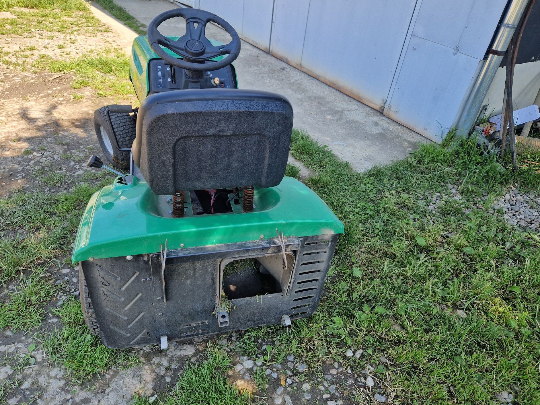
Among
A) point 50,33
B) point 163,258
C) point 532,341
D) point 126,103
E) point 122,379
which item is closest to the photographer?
point 163,258

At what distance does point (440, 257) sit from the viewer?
2.65 m

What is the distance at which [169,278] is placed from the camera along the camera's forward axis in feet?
5.48

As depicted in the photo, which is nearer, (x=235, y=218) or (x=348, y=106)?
(x=235, y=218)

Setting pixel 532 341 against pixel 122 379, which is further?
pixel 532 341

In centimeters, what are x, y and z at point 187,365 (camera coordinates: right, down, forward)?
(-41, 80, 190)

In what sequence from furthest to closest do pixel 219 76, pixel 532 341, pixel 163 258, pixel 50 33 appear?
pixel 50 33
pixel 219 76
pixel 532 341
pixel 163 258

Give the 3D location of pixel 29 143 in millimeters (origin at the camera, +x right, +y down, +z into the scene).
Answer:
(-2143, -529, 3427)

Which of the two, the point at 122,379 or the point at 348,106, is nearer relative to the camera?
the point at 122,379

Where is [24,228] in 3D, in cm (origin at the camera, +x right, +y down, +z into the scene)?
(-164, 18, 258)

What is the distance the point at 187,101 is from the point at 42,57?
15.8 feet

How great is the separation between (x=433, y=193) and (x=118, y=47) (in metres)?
4.86

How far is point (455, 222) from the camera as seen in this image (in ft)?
9.70

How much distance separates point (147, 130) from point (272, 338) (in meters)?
1.32

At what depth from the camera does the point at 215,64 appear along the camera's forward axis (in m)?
2.19

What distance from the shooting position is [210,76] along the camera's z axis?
255cm

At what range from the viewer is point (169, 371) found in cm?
189

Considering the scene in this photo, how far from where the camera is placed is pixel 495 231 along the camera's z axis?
9.43 ft

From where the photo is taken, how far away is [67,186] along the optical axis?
9.86 ft

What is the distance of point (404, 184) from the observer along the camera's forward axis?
3349 millimetres

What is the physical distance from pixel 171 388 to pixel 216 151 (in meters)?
1.15

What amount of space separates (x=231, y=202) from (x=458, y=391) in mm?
1468

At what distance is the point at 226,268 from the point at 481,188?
2411mm
